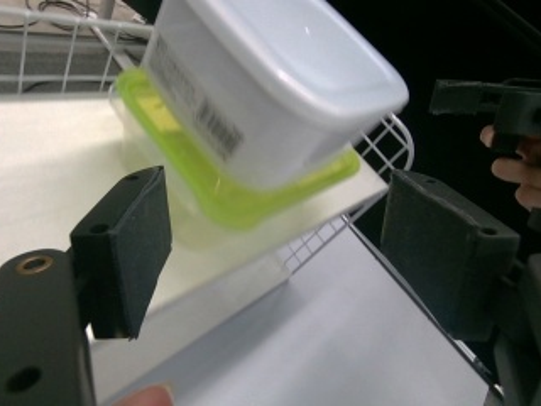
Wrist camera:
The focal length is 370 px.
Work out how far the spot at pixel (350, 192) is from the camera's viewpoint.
Approximately 335 millimeters.
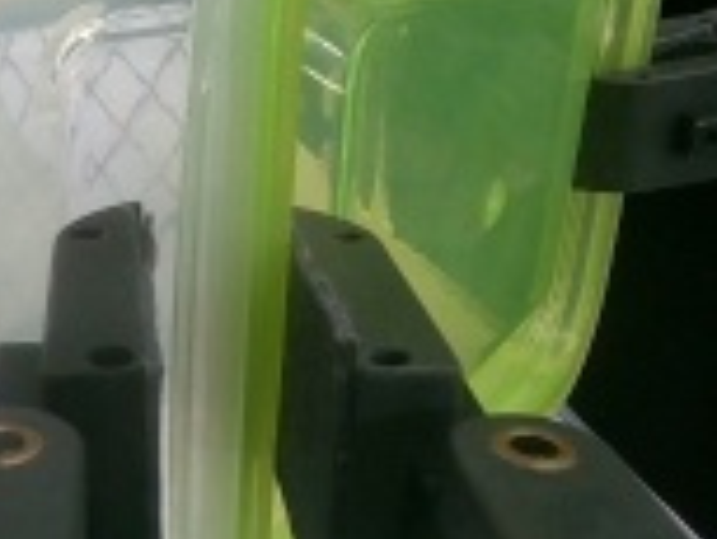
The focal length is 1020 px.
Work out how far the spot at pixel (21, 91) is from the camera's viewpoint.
Approximately 150 millimeters.
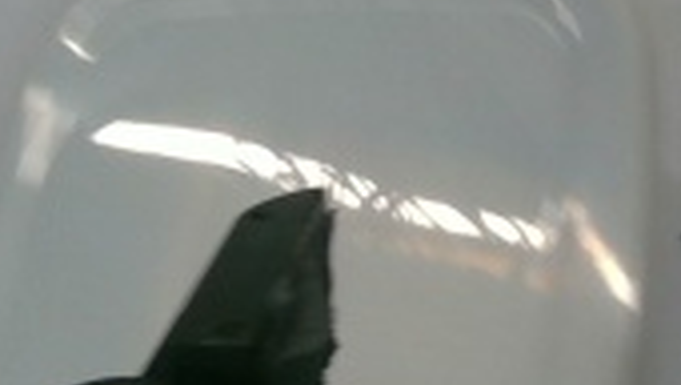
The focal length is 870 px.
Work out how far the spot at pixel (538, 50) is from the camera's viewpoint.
Approximately 227 millimeters.
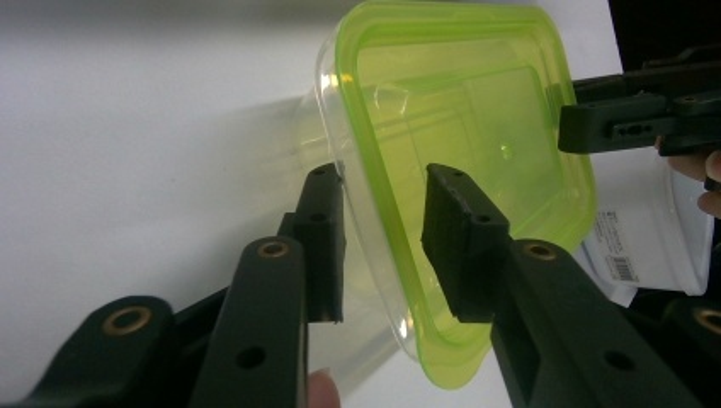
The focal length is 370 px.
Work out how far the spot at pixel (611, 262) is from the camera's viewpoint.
Approximately 292 millimeters.
